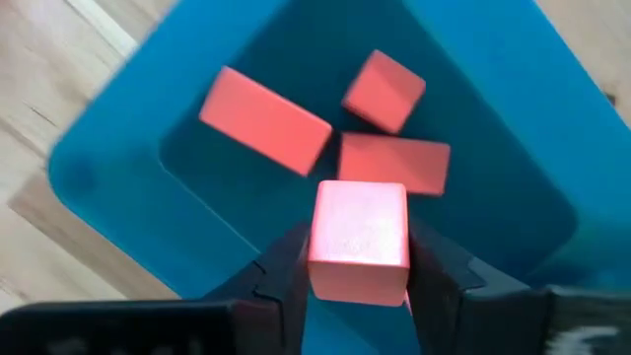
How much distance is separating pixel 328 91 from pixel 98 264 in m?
0.19

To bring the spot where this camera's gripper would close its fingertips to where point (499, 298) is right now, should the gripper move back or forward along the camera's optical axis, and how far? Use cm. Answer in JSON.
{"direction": "back", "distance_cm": 5.8}

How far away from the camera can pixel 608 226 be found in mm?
191

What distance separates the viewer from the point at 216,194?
0.20 m

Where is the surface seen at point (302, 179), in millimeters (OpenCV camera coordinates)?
(-12, 1, 200)

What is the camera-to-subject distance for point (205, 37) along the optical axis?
14.8 centimetres

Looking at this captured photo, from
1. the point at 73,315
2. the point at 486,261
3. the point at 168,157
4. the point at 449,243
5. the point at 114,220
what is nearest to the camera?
the point at 73,315

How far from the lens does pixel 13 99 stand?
0.611ft

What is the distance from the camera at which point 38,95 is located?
186 mm

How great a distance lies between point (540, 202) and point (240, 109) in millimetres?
197

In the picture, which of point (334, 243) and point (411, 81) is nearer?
point (334, 243)

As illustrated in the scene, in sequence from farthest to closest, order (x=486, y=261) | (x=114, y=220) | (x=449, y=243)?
(x=486, y=261), (x=114, y=220), (x=449, y=243)

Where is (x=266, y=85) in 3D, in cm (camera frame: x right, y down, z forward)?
(-3.2, -5.4, 18.6)

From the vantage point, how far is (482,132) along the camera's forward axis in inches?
7.77

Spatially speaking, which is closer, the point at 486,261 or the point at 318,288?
the point at 318,288

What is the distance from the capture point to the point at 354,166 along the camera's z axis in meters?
0.18

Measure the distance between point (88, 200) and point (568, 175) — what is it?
10.10 inches

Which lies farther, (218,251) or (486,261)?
(486,261)

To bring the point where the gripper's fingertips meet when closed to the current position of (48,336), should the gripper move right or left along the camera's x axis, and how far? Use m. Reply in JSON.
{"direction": "left", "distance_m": 0.042}

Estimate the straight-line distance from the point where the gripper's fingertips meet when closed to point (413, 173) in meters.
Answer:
0.09

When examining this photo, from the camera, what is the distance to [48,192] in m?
0.20

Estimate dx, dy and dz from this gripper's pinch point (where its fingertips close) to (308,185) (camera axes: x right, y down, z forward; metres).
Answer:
(-0.019, -0.014, 0.091)

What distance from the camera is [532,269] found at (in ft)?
0.72

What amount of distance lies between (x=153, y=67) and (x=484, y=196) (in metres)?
0.20

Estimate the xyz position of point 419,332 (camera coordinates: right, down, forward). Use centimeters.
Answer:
(2.5, 3.9, 8.1)

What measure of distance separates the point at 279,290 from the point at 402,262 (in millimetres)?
37

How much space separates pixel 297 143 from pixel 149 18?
112 millimetres
